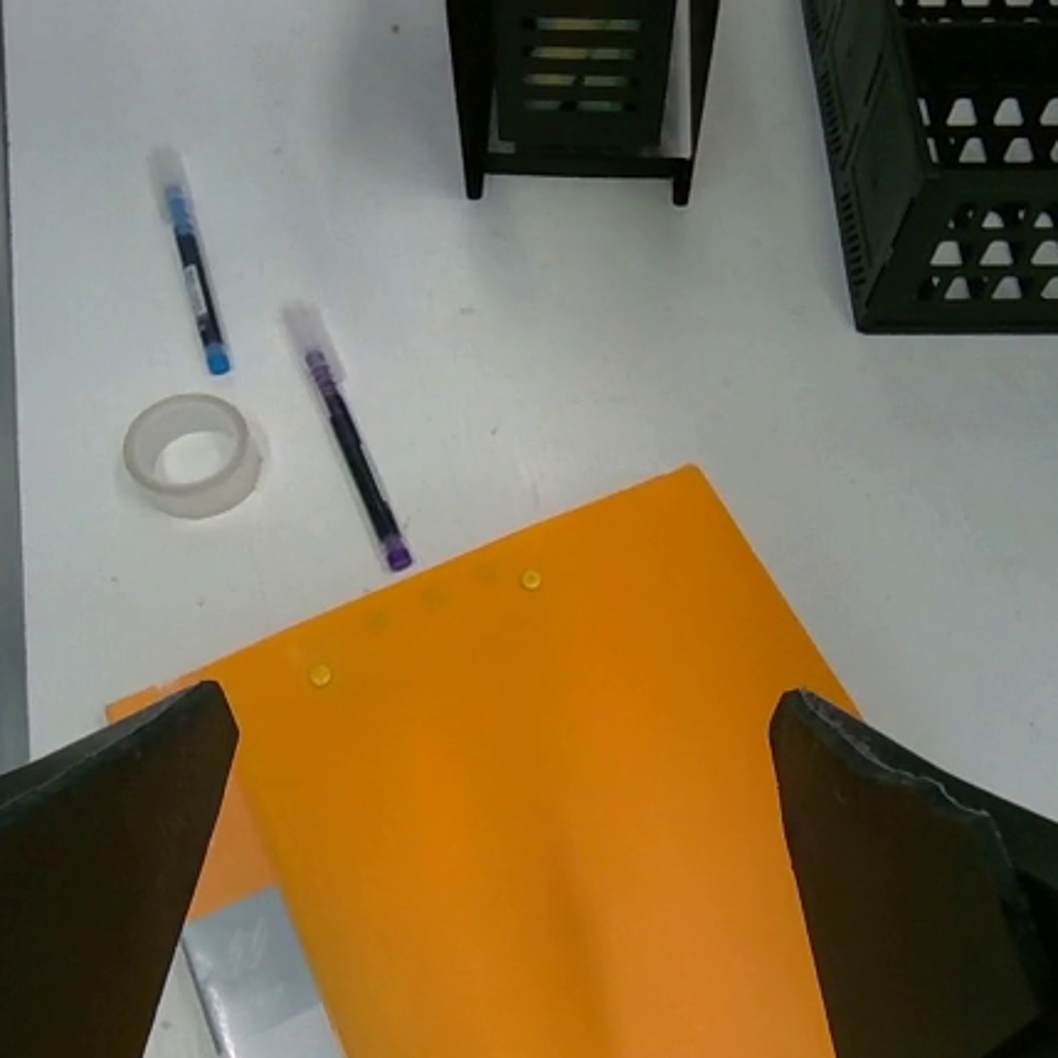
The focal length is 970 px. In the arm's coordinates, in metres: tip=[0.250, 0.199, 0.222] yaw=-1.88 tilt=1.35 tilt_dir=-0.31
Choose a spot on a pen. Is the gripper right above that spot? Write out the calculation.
Pen: at (302, 319)
Spot straight below the gripper: (510, 912)
Error right in the picture ≈ -0.100 m
Error up in the picture ≈ 0.259 m
Picture right, in the arm's axes = (cos(yaw), sin(yaw)) = (cos(-1.88), sin(-1.88)) = (-0.304, -0.953)
Picture up, in the arm's axes = (-sin(yaw), cos(yaw)) = (0.953, -0.304)
Move = error right * picture right + error up * picture up = -0.100 * (-0.304, -0.953) + 0.259 * (0.953, -0.304) = (0.277, 0.017) m
Target = tip + move = (0.250, 0.199) + (0.277, 0.017) = (0.527, 0.216) m
Distance to move = sqrt(0.277^2 + 0.017^2) = 0.278 m
Lined up (within 0.02 m)? 0.278 >= 0.02, so no
